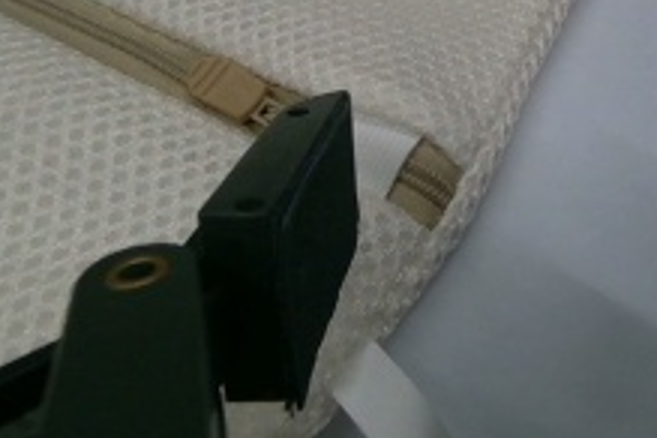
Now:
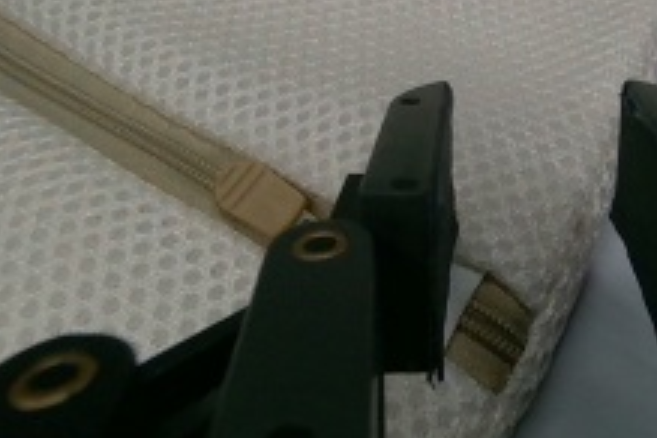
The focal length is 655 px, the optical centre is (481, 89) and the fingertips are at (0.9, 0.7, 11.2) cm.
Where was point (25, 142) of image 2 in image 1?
[15, 43]
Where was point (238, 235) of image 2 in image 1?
[208, 116]
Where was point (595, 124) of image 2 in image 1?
[515, 30]
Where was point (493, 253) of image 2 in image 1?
[427, 120]
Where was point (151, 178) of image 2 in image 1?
[129, 72]
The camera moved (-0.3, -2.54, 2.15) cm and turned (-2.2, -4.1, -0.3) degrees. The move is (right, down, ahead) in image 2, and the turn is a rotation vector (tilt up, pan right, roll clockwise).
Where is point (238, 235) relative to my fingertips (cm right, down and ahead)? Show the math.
In image 1: (208, 116)
Lens distortion: small
With the camera's turn undone = (208, 116) rotated by (2.2, 4.1, 0.3) degrees = (262, 89)
Disparity in y = 89 - 235 = -146 px
Pixels from centre = 89 - 89 = 0 px
Depth = (focal length * move down - pixels from centre * move ahead) / disparity = (655 * (-2.54) - 0 * 2.15) / (-146) = (-1663.7 - 0) / (-146) = -1663.7 / (-146) = 11.4 cm
Right of the camera = (x - centre x) * depth / focal length = (238 - 481) * 11.4 / 655 = -4.2 cm
Down from the camera = (y - centre y) * depth / focal length = (235 - 89) * 11.4 / 655 = 2.5 cm
Offset = (right, down, depth) - fingertips = (-4.2, 2.5, 11.4) - (0.9, 0.7, 11.2) = (-5.1, 1.8, 0.2) cm
Is that point where the fingertips would close? no
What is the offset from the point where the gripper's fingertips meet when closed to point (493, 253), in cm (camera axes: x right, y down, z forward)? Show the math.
In image 1: (427, 120)
Lens distortion: small
With the camera's turn undone = (427, 120) rotated by (2.2, 4.1, 0.3) degrees = (474, 95)
Disparity in y = 95 - 253 = -158 px
Pixels from centre = 95 - 89 = 6 px
Depth = (focal length * move down - pixels from centre * move ahead) / disparity = (655 * (-2.54) - 6 * 2.15) / (-158) = (-1663.7 - 12.9) / (-158) = -1676.6 / (-158) = 10.6 cm
Right of the camera = (x - centre x) * depth / focal length = (493 - 481) * 10.6 / 655 = 0.2 cm
Down from the camera = (y - centre y) * depth / focal length = (253 - 89) * 10.6 / 655 = 2.7 cm
Offset = (right, down, depth) - fingertips = (0.2, 2.7, 10.6) - (0.9, 0.7, 11.2) = (-0.7, 2.0, -0.6) cm
Is that point where the fingertips would close? maybe
